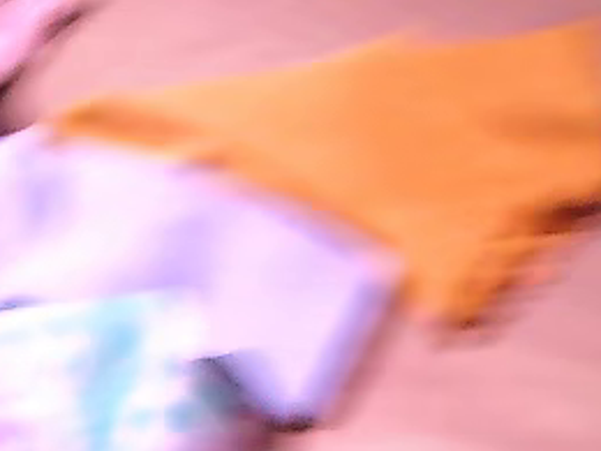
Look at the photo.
what is distance of the point at (334, 42) to the camera
(a) 23.3cm
(b) 45.3cm
b
From the camera, how far is the point at (579, 160)?
(a) 25.1cm
(b) 36.6cm
b
Quick one: depth of the point at (546, 253)?
(a) 36.5cm
(b) 76.3cm
(c) 332.7cm
(d) 159.3cm
a
Work out which of the point at (132, 257) and the point at (225, 65) is closer to the camera.
(a) the point at (132, 257)
(b) the point at (225, 65)
a
how far between the point at (225, 65) and the point at (132, 257)
(a) 7.6cm
(b) 4.2cm
(c) 2.3cm
(d) 13.8cm
d
